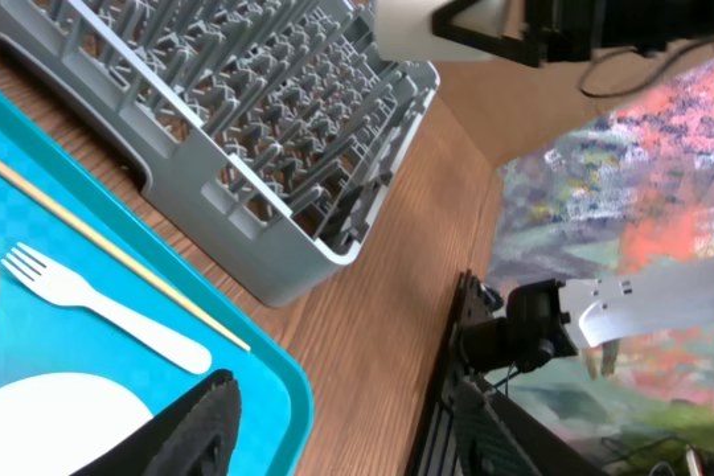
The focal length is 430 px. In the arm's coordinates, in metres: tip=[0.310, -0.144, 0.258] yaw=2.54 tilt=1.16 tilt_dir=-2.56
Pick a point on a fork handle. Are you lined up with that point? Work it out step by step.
Fork handle: pixel (164, 339)
Spot straight below the gripper: (68, 461)
Gap right in the picture ≈ 0.040 m
Gap up in the picture ≈ 0.087 m
Picture right, in the arm's axes = (cos(yaw), sin(yaw)) = (cos(2.54), sin(2.54)) = (-0.824, 0.566)
Picture up, in the arm's axes = (-sin(yaw), cos(yaw)) = (-0.566, -0.824)
Move = gap right × picture right + gap up × picture up = 0.040 × (-0.824, 0.566) + 0.087 × (-0.566, -0.824) = (-0.082, -0.049) m
New position = tip + move = (0.310, -0.144) + (-0.082, -0.049) = (0.228, -0.193) m
Distance to move = √((-0.082)² + (-0.049)²) = 0.096 m
Lined up (within 0.02 m)? 0.096 ≥ 0.02, so no
